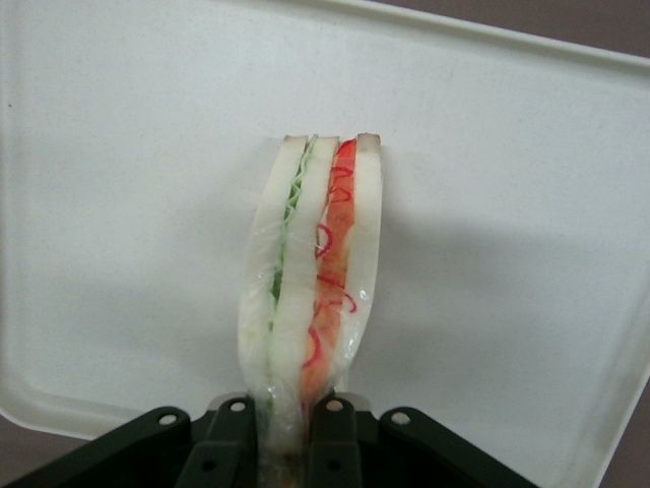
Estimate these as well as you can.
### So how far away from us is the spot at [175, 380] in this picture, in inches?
9.5 inches.

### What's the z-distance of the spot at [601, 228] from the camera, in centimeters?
The depth is 20.7 centimeters.

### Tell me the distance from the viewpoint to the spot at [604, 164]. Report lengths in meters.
Roughly 0.199 meters.

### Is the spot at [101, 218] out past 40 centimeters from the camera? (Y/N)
N

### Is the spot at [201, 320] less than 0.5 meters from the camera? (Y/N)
Y

